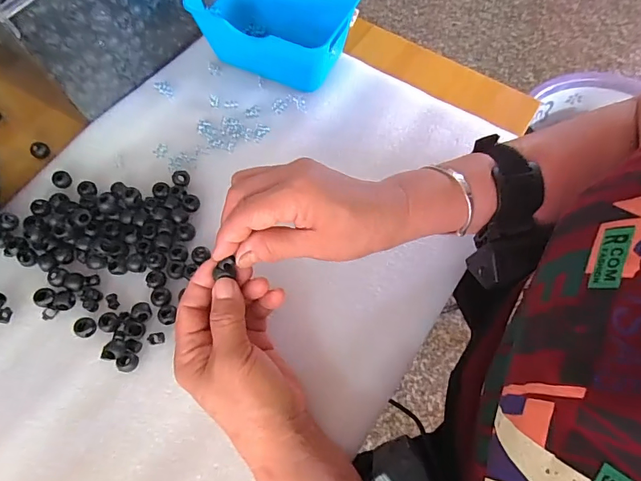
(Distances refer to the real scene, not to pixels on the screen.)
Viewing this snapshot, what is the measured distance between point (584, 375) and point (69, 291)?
35.8 cm

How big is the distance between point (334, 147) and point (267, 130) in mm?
68

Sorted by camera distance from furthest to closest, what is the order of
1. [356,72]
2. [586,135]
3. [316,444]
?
[356,72] → [586,135] → [316,444]

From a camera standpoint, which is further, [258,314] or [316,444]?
[258,314]

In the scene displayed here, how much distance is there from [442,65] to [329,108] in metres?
0.153

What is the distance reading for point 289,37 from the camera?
48.9 centimetres

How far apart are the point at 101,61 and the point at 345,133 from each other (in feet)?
0.780

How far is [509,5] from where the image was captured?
126.9 centimetres

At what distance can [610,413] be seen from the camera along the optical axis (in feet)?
0.491

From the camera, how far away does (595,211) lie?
209mm

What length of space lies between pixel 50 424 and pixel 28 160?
10.19 inches

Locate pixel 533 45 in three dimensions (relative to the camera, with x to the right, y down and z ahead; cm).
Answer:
(60.3, -55.0, 120.2)

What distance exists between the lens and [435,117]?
0.434 meters

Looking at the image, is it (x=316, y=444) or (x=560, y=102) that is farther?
(x=560, y=102)

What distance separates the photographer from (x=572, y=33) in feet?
3.969

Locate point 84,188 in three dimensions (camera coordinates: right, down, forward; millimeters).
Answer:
(-213, -47, 387)

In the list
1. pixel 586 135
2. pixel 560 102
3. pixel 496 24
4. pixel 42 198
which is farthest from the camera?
pixel 496 24

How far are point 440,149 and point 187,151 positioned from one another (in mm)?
248

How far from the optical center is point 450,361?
0.809m

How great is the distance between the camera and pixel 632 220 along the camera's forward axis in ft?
0.612

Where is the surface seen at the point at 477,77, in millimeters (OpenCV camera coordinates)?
(178, -182, 478)

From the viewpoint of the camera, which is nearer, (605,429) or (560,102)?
(605,429)

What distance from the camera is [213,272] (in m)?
0.291
